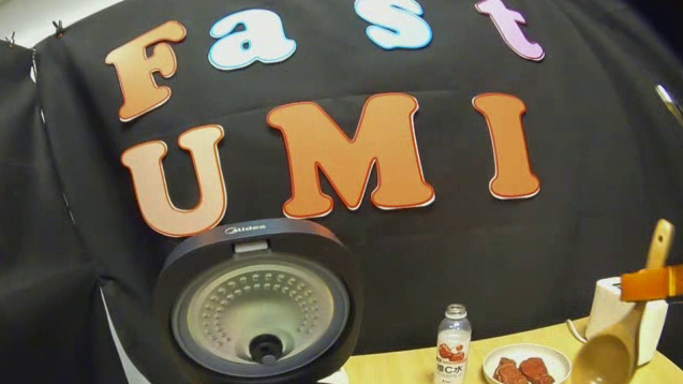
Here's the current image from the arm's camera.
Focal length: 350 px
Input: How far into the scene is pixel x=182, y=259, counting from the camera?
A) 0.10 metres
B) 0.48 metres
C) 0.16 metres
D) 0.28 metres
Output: D
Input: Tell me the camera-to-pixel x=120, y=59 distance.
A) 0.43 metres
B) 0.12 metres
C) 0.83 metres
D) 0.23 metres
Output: C
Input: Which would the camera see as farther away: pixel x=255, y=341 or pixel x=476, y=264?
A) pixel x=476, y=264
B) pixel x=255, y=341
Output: A
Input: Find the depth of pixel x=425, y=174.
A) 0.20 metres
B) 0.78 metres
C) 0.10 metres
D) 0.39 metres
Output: B
